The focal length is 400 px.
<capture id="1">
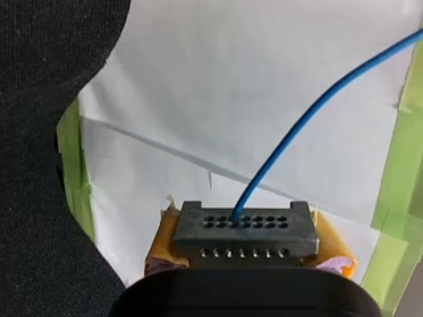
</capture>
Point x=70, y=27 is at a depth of 39.4cm.
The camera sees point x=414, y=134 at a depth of 32.8cm.
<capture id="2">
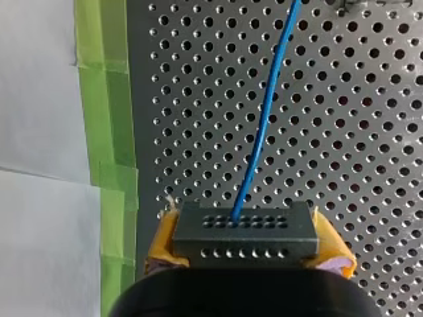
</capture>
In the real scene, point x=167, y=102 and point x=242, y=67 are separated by 7.8cm, point to point.
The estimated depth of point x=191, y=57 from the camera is 36.0cm.
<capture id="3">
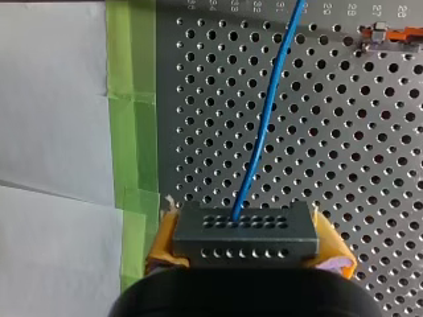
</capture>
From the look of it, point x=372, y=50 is 33.2cm from the camera.
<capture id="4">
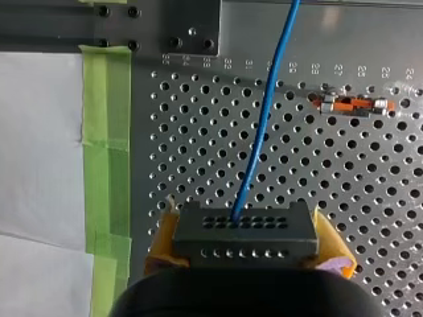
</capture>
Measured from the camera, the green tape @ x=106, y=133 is 41.0cm away.
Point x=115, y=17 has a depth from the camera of 38.7cm.
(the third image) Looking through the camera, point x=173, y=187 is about 41.5cm away.
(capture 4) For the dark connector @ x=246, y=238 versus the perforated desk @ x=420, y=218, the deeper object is the perforated desk.
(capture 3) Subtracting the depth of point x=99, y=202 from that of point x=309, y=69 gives -9.5cm.
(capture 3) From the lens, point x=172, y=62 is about 38.2cm away.
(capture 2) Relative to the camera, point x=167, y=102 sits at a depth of 37.7cm.
